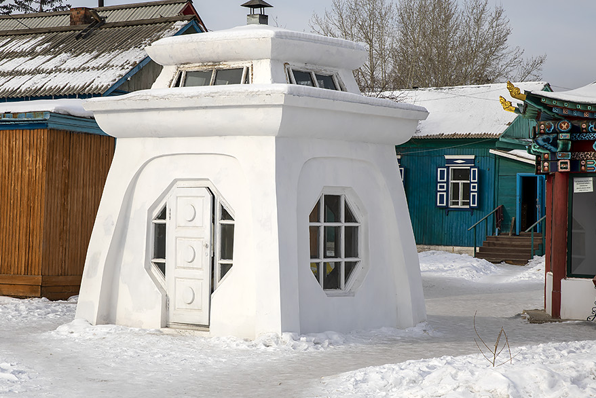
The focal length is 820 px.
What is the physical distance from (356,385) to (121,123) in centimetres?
540

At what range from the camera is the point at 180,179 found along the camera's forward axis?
11080 mm

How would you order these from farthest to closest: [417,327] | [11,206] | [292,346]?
[11,206]
[417,327]
[292,346]

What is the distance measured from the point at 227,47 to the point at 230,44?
68 millimetres

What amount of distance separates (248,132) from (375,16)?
25319 mm

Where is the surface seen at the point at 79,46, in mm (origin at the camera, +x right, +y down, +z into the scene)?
(-5360, -3733, 19886)

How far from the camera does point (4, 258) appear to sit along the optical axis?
14370 millimetres

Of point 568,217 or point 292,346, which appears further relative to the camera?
point 568,217

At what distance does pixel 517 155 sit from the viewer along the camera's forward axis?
83.8ft

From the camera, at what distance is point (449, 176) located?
27.0 m

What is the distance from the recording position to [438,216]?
27.1 meters

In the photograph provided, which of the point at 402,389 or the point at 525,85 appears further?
the point at 525,85

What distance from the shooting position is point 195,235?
10943 mm

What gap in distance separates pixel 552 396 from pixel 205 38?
6735mm

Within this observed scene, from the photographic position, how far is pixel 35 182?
561 inches

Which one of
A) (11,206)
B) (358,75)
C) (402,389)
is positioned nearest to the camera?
(402,389)

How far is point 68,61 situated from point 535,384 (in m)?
14.9

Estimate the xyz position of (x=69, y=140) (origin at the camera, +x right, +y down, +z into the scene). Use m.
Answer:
(-4.11, -1.05, 14.63)

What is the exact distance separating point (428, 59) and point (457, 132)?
10.8 metres

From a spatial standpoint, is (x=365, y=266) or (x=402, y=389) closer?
(x=402, y=389)

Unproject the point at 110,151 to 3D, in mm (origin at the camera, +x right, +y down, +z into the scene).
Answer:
(-3571, -898, 15502)

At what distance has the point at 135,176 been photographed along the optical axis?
37.1ft

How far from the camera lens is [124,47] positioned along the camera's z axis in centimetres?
1914
